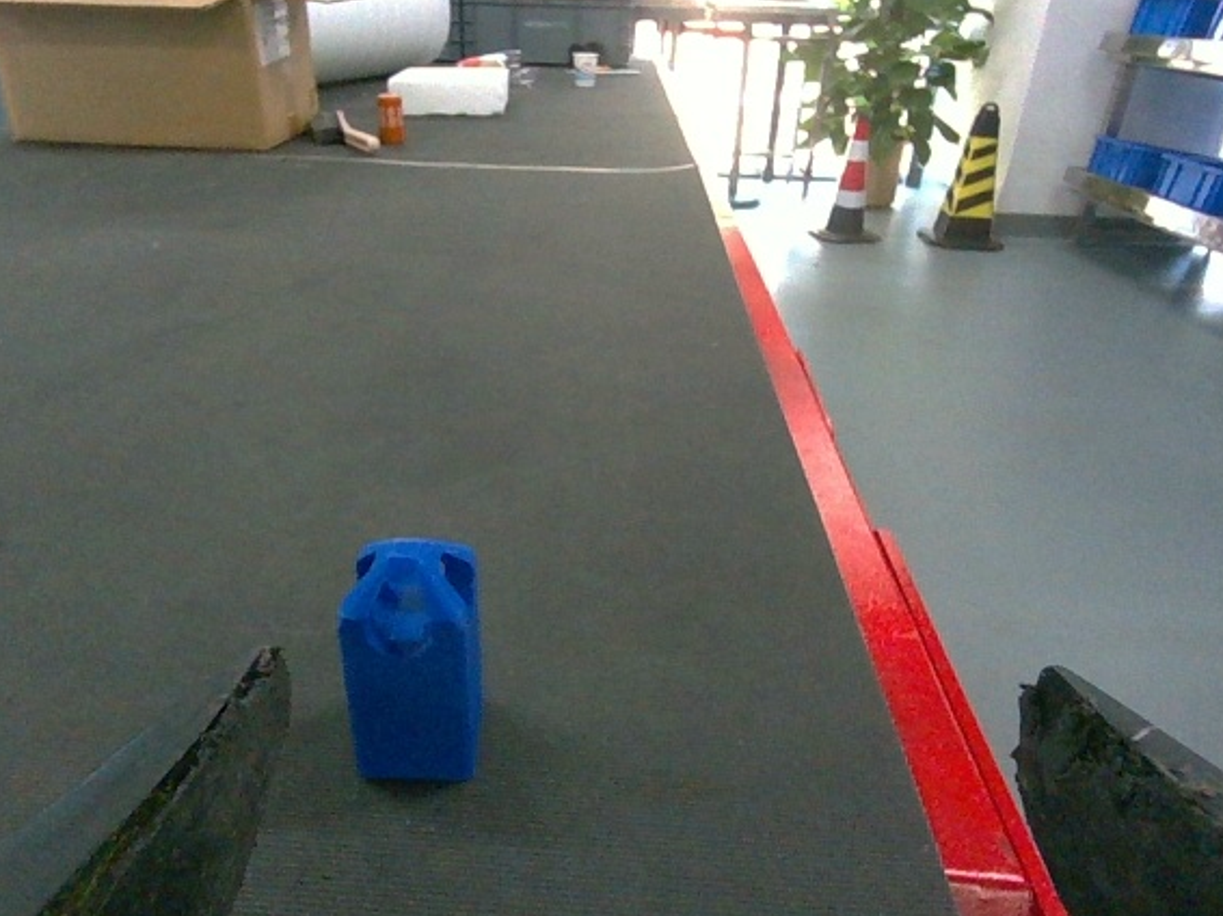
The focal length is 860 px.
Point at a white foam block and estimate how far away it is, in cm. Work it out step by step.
Location: (431, 89)
Opposite edges: (392, 91), (508, 91)
Size in the image = 508 - 392 = 116 px
True size ≈ 24.9 cm
Depth = focal length · true size / size in the image = 860 · 24.9 / 116 = 184.6 cm
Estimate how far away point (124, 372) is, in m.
0.651
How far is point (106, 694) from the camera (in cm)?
35.7
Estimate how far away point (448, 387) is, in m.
0.648
